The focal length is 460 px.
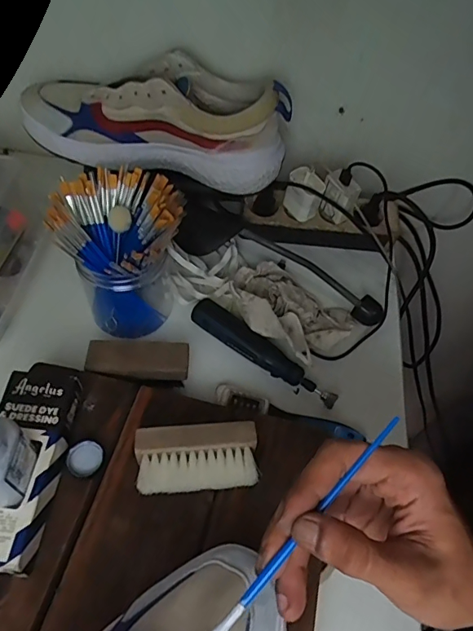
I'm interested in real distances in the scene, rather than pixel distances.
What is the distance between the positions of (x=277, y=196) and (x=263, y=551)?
439 millimetres

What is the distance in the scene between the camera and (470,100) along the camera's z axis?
416mm

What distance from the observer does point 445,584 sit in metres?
0.224

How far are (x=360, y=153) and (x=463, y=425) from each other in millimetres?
685

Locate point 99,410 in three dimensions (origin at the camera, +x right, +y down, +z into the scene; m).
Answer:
(-0.119, 0.082, 0.397)

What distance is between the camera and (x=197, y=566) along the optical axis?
0.957 feet

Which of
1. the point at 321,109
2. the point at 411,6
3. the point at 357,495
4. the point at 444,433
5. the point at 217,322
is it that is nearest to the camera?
the point at 357,495

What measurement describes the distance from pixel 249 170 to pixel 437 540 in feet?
1.304

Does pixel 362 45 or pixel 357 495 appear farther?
pixel 362 45

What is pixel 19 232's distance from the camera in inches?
20.55

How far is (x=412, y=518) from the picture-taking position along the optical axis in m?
0.236

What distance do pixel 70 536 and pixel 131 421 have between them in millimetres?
97

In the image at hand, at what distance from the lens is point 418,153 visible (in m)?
0.571

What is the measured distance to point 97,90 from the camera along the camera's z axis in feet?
1.580

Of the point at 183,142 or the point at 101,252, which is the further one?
the point at 183,142

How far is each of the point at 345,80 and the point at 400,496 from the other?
448 mm

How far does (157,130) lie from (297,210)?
0.186 metres

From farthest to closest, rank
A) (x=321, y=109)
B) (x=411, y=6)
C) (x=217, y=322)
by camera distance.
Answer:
(x=321, y=109) → (x=217, y=322) → (x=411, y=6)

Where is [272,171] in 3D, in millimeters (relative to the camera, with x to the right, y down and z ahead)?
(41, -161, 514)

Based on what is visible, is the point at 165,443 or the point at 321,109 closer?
the point at 165,443

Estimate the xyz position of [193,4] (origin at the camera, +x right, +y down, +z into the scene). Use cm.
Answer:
(-5.0, -36.2, 53.4)

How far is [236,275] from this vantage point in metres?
0.531

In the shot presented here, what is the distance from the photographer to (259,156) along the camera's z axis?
502 mm
